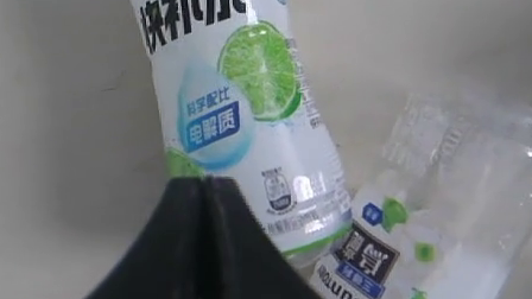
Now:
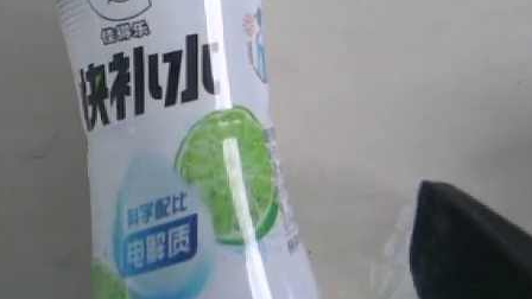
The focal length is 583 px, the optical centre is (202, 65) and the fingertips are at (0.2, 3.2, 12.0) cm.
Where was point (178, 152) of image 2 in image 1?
[219, 58]
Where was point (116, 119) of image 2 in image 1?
[171, 39]
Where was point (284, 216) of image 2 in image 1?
[306, 103]
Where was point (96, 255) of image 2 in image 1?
[167, 143]
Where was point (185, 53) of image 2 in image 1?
out of view
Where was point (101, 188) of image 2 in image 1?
[165, 93]
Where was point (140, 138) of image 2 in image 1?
[190, 51]
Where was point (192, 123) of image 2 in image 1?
[228, 35]
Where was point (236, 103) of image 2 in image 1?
[261, 19]
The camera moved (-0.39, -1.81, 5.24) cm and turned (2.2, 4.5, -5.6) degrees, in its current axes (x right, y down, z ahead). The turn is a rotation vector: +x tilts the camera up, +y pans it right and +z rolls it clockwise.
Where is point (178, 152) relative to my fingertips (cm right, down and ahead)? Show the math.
Same point in image 1: (219, 58)
Lens distortion: small
With the camera's turn undone = (219, 58) rotated by (-2.2, -4.5, 5.6) degrees = (173, 80)
Disparity in y = 80 - 152 = -72 px
Pixels from centre = 80 - 65 = 15 px
Depth = (focal length * move down - pixels from centre * move ahead) / disparity = (583 * (-1.81) - 15 * 5.24) / (-72) = (-1055.23 - 78.6) / (-72) = -1133.83 / (-72) = 15.7 cm
Right of the camera = (x - centre x) * depth / focal length = (178 - 202) * 15.7 / 583 = -0.6 cm
Down from the camera = (y - centre y) * depth / focal length = (152 - 65) * 15.7 / 583 = 2.3 cm
Offset = (right, down, depth) - fingertips = (-0.6, 2.3, 15.7) - (0.2, 3.2, 12.0) = (-0.8, -0.9, 3.7) cm
Between the fingers? no
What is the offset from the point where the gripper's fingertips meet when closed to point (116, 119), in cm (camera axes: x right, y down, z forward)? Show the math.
Same point in image 1: (171, 39)
Lens distortion: small
With the camera's turn undone = (171, 39) rotated by (-2.2, -4.5, 5.6) degrees = (127, 56)
Disparity in y = 56 - 119 = -63 px
Pixels from centre = 56 - 65 = -9 px
Depth = (focal length * move down - pixels from centre * move ahead) / disparity = (583 * (-1.81) - (-9) * 5.24) / (-63) = (-1055.23 - (-47.16)) / (-63) = -1008.07 / (-63) = 16.0 cm
Right of the camera = (x - centre x) * depth / focal length = (116 - 202) * 16.0 / 583 = -2.4 cm
Down from the camera = (y - centre y) * depth / focal length = (119 - 65) * 16.0 / 583 = 1.5 cm
Offset = (right, down, depth) - fingertips = (-2.4, 1.5, 16.0) - (0.2, 3.2, 12.0) = (-2.6, -1.7, 4.0) cm
Between the fingers? no
